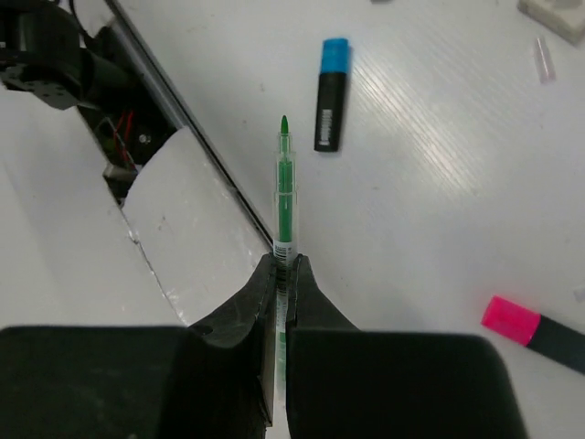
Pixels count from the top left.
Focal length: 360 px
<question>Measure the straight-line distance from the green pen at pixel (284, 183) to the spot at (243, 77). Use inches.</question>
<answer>12.0 inches</answer>
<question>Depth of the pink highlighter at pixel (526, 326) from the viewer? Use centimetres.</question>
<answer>25.9 centimetres</answer>
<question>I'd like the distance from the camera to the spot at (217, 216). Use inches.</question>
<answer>15.4 inches</answer>
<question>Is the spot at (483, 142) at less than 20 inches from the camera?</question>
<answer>Yes</answer>
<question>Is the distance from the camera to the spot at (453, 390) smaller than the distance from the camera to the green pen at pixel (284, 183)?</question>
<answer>Yes</answer>
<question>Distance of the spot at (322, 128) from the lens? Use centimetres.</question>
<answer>33.6 centimetres</answer>
